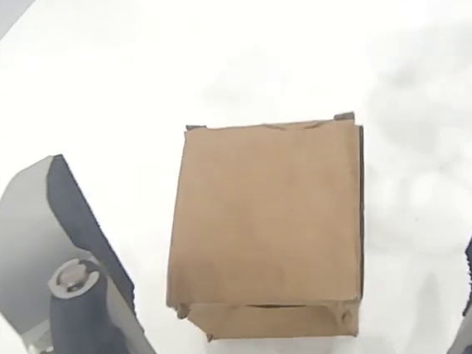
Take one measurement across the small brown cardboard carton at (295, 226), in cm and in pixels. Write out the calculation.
Actual size ≈ 7.2 cm
Endpoints: (172, 226), (363, 226)
Size in pixels = 363 - 172 = 191 px
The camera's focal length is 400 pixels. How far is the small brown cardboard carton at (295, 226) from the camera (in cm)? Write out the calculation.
Depth = focal length · actual size / size in pixels = 400 · 7.2 / 191 = 15.1 cm
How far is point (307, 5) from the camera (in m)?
0.340
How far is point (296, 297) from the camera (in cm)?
13.5
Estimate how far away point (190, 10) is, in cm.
34.4
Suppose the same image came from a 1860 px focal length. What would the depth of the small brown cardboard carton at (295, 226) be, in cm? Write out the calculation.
Depth = focal length · actual size / size in pixels = 1860 · 7.2 / 191 = 70.1 cm
